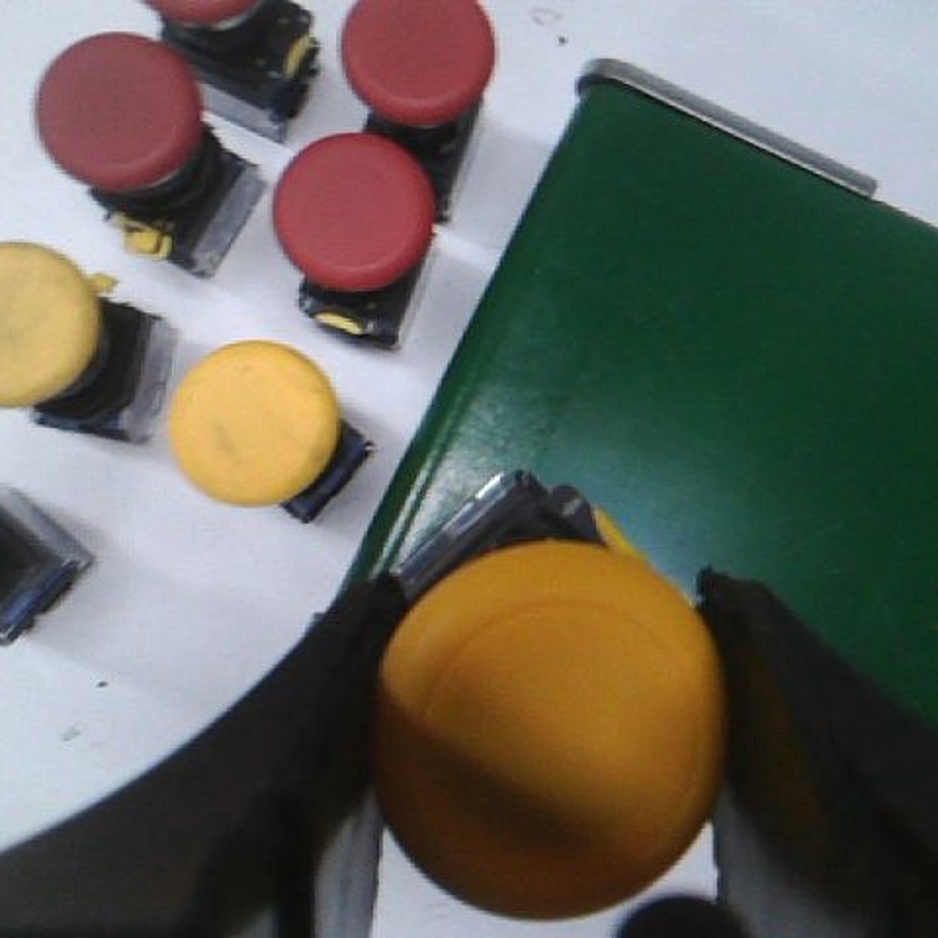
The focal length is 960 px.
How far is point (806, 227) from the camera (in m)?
0.24
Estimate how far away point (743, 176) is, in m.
0.24
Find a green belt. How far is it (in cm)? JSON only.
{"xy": [839, 428], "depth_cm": 23.9}
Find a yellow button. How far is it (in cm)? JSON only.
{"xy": [548, 747], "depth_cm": 9.9}
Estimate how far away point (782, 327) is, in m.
0.24
